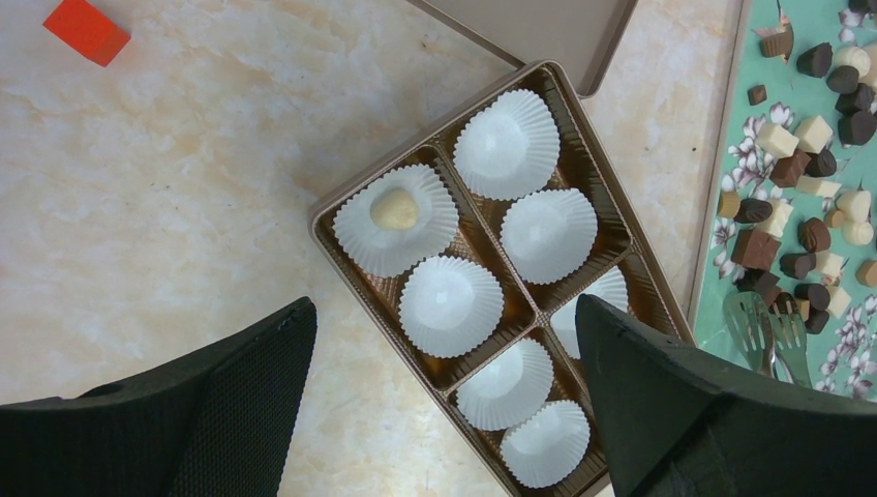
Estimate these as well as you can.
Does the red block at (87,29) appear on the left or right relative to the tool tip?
Left

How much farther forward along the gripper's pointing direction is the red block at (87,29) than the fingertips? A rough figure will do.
7in

